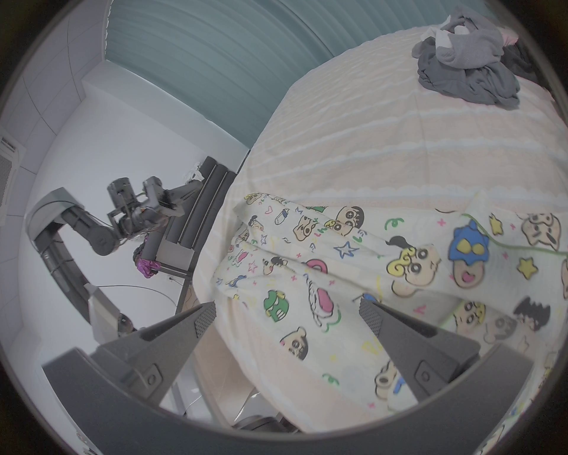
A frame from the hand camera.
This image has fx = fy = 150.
what depth is the point at (368, 127) at -> 0.232 m
Depth check: which is nearer the camera, the point at (151, 271) or the point at (417, 227)? -> The point at (417, 227)
Would you say the point at (298, 222) sits under 0.1 m away from the camera? Write 1 for yes and 0 for no. -> 0
Find which of the point at (337, 330) and the point at (264, 154) lies farther from the camera. -> The point at (264, 154)
